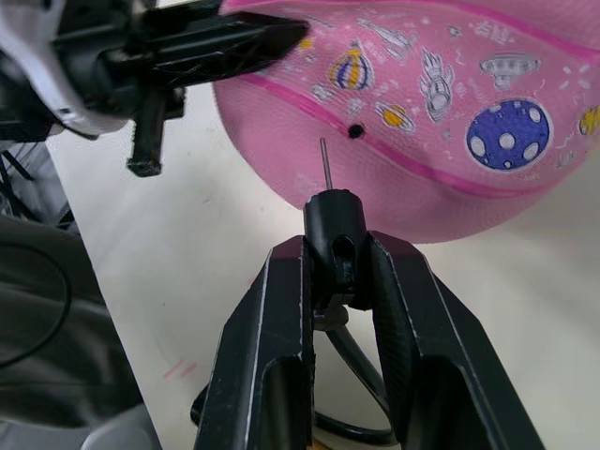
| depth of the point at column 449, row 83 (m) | 0.13 |
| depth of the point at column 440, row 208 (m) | 0.14 |
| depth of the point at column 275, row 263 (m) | 0.08 |
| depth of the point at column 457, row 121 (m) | 0.13 |
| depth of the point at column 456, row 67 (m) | 0.13 |
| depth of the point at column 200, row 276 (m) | 0.29 |
